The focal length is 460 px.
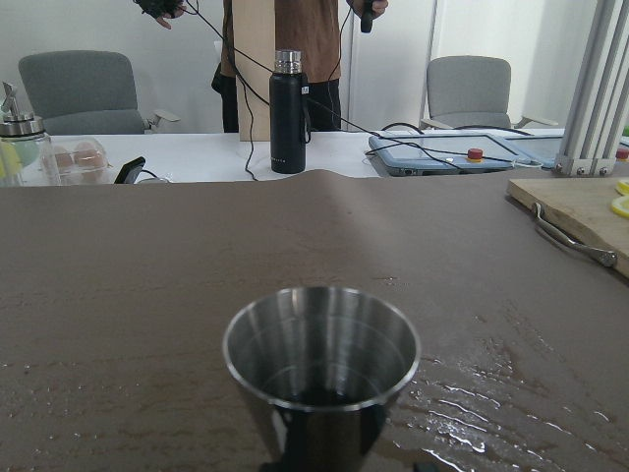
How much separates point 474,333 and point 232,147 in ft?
2.89

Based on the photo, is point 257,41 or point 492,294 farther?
point 257,41

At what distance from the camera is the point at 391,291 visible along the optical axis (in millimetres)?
342

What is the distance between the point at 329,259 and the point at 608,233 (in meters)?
0.25

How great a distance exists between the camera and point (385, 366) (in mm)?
126

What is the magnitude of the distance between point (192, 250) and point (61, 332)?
0.416 ft

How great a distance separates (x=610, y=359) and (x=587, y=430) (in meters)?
0.07

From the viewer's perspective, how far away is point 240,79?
1.06 meters

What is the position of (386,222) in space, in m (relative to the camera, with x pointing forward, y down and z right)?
(0.455, -0.016, 0.071)

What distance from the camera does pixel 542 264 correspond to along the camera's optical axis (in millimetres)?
385

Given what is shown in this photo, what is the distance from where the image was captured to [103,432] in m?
0.22

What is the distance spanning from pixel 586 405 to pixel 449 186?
0.35m

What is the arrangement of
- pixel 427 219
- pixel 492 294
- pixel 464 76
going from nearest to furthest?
pixel 492 294
pixel 427 219
pixel 464 76

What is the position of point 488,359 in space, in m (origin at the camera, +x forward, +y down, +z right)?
(0.277, 0.073, 0.105)

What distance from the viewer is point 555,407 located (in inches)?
9.59

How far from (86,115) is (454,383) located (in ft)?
6.79

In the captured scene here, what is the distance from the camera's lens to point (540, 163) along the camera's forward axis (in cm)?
91.1

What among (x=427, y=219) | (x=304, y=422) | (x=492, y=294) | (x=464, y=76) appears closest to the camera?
(x=304, y=422)

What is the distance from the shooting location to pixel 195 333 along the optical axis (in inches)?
11.51

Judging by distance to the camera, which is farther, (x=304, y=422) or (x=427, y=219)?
(x=427, y=219)

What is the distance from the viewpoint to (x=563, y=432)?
229 millimetres

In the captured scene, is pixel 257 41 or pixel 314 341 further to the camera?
pixel 257 41

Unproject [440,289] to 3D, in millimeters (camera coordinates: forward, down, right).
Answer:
(345, 39, 95)
